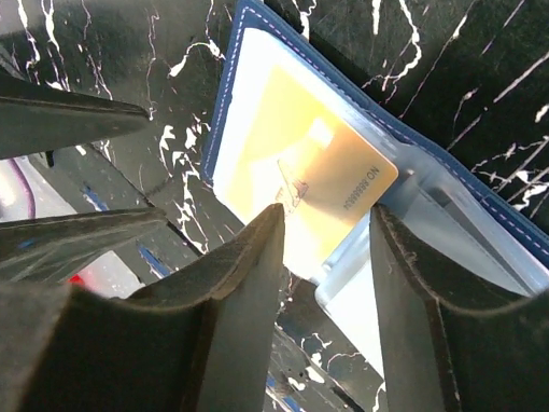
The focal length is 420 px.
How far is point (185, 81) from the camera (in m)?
0.19
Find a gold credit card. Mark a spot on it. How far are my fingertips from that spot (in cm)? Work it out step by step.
Where the fingertips would meet: pixel (326, 213), depth ~ 14.9 cm
Gold credit card: pixel (303, 159), depth ~ 15.1 cm
Forward = object depth - fingertip depth = 15.1 - 14.9 = 0.2 cm
Right of the fingertips ~ -0.8 cm
Down from the fingertips ~ -1.9 cm
Distance = sqrt(forward**2 + right**2 + down**2) = sqrt(0.2**2 + (-0.8)**2 + (-1.9)**2) = 2.1 cm
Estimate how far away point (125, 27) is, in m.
0.20
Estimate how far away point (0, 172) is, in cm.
54.0
